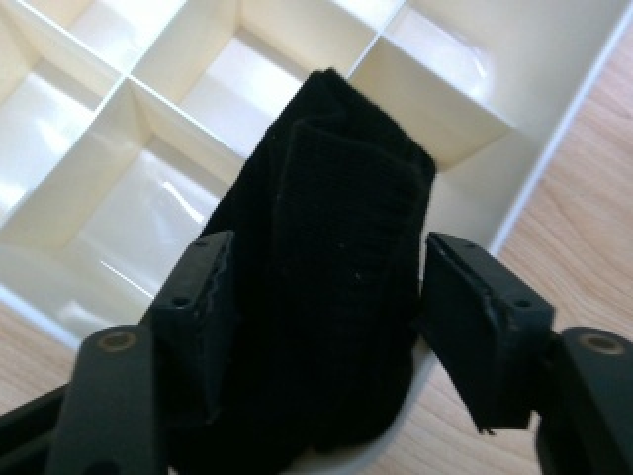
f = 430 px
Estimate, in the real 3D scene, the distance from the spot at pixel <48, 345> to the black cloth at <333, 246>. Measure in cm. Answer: 13.7
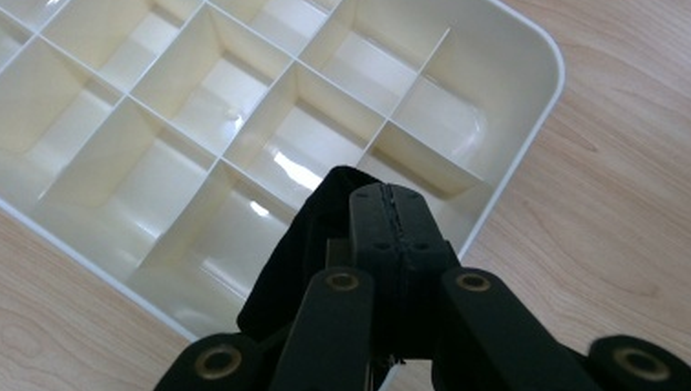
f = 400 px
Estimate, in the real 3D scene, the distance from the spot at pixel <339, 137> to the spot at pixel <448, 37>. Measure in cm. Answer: 8.5
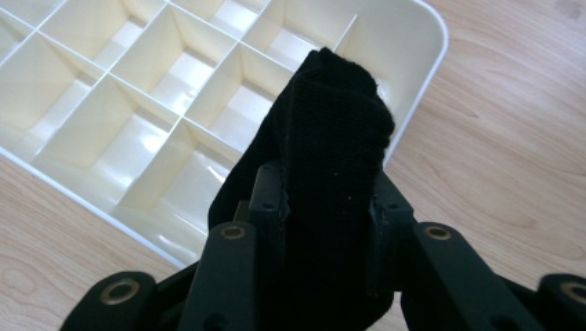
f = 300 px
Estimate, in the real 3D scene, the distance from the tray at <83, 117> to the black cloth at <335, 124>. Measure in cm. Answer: 18.2
